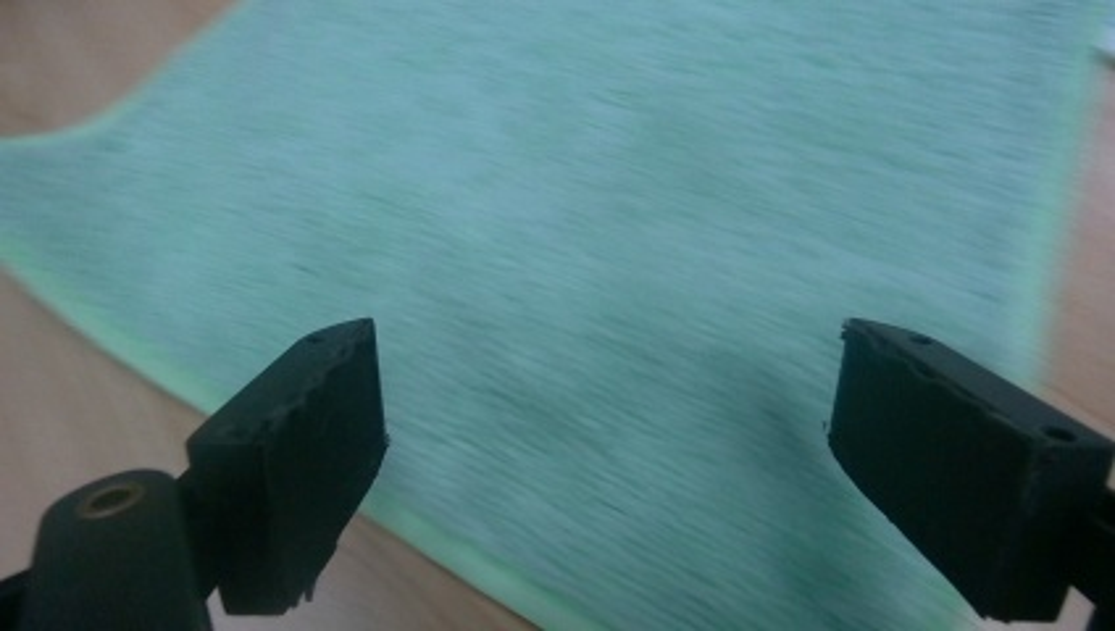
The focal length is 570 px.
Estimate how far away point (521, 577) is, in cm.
11.1
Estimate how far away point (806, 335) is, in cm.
12.8
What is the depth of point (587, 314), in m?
0.135
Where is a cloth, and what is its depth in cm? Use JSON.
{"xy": [619, 224], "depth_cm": 14.5}
